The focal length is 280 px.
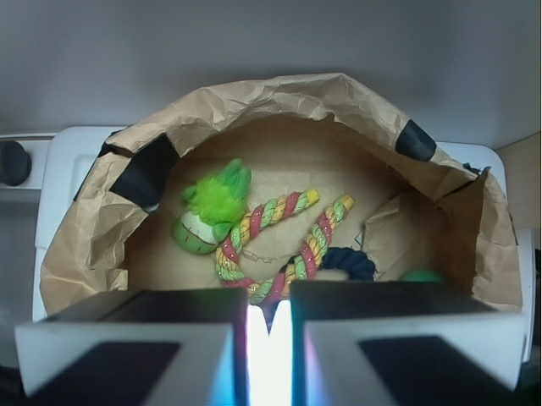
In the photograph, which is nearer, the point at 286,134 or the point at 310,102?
the point at 310,102

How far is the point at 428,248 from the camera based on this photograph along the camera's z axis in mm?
227

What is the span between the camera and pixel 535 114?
0.177m

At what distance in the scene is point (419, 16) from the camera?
116 mm

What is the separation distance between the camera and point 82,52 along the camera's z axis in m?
0.149

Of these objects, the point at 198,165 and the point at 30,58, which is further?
the point at 198,165

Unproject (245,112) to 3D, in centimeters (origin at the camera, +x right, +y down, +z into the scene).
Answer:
(-0.7, -5.3, 15.6)

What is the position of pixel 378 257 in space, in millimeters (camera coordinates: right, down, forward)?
(100, 42, 229)

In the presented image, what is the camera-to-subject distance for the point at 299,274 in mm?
192

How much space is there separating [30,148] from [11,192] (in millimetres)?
44

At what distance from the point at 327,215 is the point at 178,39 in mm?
154

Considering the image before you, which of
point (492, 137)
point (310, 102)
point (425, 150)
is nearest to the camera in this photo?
point (425, 150)

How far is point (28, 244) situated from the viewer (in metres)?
0.238

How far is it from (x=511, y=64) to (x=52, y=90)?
0.289 metres

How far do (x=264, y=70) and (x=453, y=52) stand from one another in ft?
0.331

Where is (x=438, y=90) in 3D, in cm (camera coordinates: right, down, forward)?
(11.4, -7.4, 16.8)

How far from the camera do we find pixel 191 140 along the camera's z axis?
152 mm

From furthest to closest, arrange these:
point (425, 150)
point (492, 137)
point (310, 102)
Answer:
point (492, 137), point (310, 102), point (425, 150)

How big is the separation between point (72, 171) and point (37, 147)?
54mm

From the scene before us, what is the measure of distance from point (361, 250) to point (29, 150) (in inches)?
12.02

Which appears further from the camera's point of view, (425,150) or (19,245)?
(19,245)

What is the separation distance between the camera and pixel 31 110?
0.211 m

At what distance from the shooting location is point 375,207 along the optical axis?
0.768 ft
